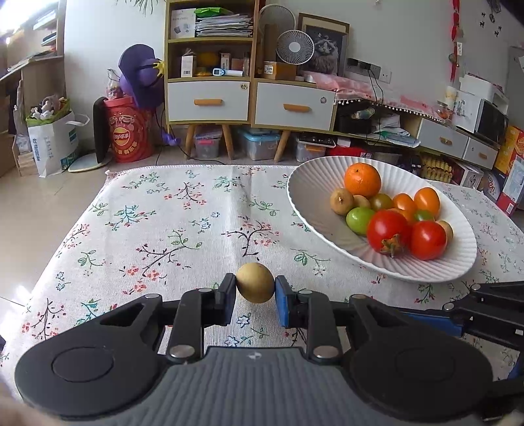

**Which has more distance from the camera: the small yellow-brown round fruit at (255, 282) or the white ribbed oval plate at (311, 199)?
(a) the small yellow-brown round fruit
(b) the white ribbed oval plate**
b

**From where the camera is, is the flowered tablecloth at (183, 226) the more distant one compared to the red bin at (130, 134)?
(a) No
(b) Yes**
a

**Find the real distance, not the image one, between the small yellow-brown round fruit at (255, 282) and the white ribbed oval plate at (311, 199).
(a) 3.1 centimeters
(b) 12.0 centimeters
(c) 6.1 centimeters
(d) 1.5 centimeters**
b

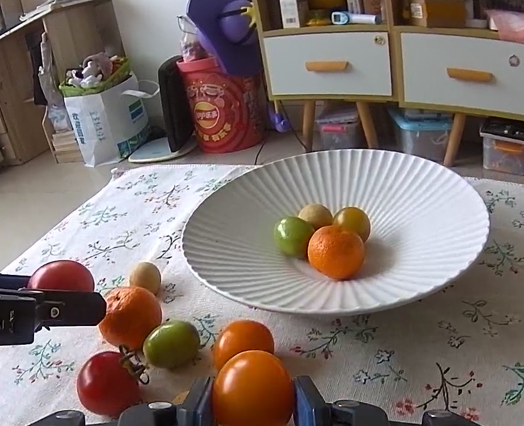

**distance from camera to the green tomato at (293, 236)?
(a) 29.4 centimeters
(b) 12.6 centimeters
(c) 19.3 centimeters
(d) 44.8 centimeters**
a

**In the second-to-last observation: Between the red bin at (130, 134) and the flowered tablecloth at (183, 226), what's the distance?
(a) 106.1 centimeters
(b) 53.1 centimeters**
a

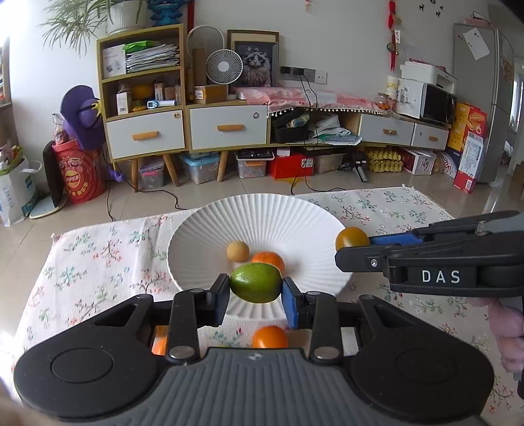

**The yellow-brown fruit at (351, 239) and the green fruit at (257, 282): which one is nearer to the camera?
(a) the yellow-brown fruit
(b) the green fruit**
b

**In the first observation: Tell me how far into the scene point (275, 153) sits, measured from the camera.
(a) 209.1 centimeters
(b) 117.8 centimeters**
b

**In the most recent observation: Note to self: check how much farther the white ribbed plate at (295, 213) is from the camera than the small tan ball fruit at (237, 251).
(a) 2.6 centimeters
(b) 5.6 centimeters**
b

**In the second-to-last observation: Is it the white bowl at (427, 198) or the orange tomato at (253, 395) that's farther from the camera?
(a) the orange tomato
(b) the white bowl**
b

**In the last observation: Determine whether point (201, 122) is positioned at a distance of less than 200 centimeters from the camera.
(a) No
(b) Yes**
b

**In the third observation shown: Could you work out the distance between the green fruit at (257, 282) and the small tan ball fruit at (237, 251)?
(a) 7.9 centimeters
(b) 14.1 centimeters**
b

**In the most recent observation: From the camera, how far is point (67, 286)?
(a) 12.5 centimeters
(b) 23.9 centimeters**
b

